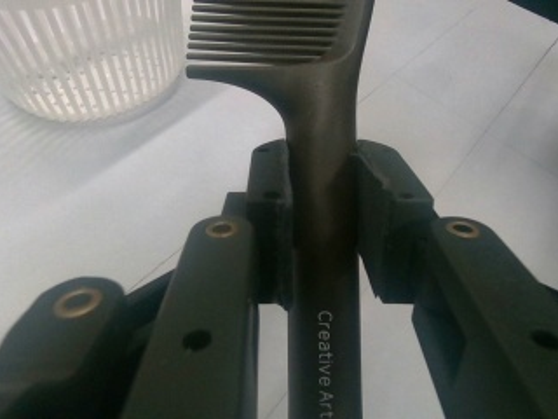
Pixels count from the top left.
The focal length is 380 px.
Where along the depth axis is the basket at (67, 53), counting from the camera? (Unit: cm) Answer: 20.7 centimetres or so.
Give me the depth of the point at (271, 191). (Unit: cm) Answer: Roughly 8.6 centimetres from the viewpoint.
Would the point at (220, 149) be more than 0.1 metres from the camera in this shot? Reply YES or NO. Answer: YES
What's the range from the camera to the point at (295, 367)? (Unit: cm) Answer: 9.4 centimetres or so.
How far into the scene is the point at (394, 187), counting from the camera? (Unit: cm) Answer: The point at (394, 187) sits about 8.3 centimetres away.
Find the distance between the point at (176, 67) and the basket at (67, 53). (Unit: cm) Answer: It's about 8.2 centimetres.
